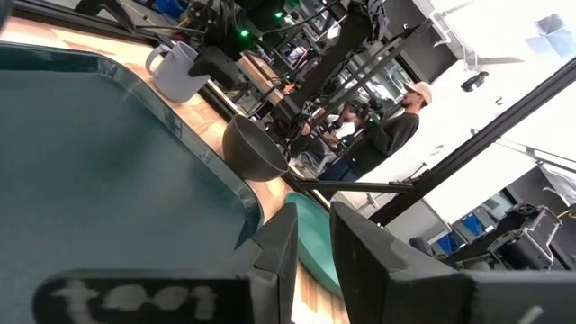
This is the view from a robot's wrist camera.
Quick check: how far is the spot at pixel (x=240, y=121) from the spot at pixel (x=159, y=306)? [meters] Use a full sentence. Going straight from the spot at pixel (x=240, y=121) to the spot at pixel (x=159, y=306) covers 0.599 meters.
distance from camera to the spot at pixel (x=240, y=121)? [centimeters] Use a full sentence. The z-distance from the camera to the spot at pixel (x=240, y=121) is 61.8 centimeters.
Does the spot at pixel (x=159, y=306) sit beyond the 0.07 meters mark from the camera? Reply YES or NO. NO
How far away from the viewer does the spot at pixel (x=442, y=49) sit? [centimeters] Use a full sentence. Measured from the camera, the spot at pixel (x=442, y=49) is 447.8 centimeters away.
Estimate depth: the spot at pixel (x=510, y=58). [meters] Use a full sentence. The z-distance from the camera to the spot at pixel (x=510, y=58) is 3.937 meters.
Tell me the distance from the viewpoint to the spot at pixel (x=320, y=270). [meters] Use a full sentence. Looking through the camera, the spot at pixel (x=320, y=270) is about 0.504 meters away.
